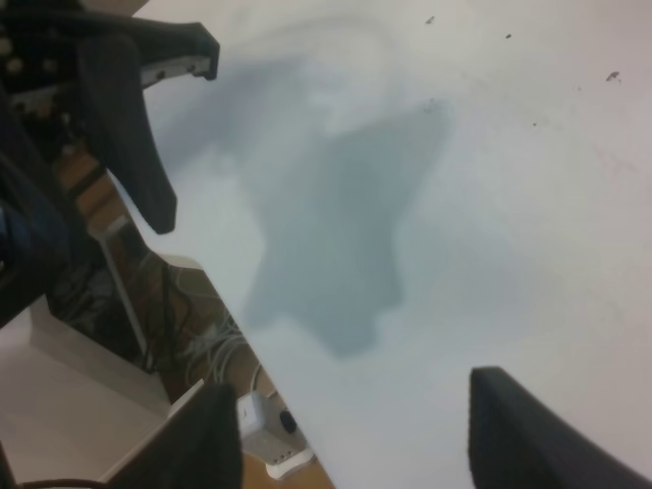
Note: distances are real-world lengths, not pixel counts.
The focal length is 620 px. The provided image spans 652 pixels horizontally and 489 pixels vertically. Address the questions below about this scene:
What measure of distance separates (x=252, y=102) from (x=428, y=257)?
213 mm

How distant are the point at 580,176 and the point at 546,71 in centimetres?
7.7

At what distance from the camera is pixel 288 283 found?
0.34 m

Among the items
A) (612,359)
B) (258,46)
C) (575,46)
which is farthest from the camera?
(258,46)

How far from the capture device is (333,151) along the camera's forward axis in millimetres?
385

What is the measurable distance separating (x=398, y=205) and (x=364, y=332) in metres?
0.07

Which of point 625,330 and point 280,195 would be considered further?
point 280,195

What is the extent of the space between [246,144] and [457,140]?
15.8 centimetres

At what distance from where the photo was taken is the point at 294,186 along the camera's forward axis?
38.3 centimetres

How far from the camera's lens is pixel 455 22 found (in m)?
0.40

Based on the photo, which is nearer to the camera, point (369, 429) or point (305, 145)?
point (369, 429)

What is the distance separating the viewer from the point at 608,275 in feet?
0.85

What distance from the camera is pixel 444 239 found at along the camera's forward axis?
309 millimetres

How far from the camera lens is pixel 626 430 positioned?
227 millimetres

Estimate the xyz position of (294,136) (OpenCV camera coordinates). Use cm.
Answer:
(-2.2, -7.3, 41.1)

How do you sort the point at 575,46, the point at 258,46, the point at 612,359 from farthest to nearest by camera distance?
the point at 258,46 → the point at 575,46 → the point at 612,359

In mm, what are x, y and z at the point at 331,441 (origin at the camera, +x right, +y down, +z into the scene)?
(1, 89, 281)

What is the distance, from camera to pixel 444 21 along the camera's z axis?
1.319 ft

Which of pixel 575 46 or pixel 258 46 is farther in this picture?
pixel 258 46

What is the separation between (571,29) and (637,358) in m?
0.20

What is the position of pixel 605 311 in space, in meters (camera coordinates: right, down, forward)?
(0.111, 0.026, 0.250)

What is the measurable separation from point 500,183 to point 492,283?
0.06m

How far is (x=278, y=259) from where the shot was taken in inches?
14.07
